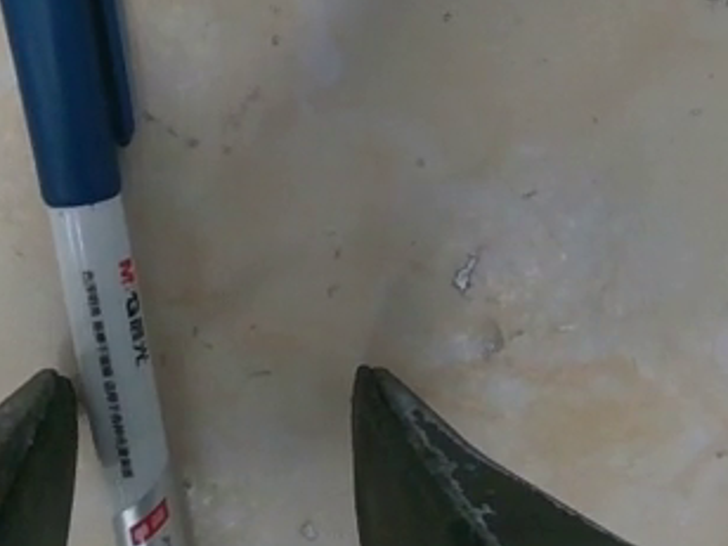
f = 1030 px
| the point at (228, 131) depth value | 13.9cm. |
| the point at (268, 221) distance from viewpoint | 14.4cm. |
| camera depth of the point at (164, 535) | 14.9cm. |
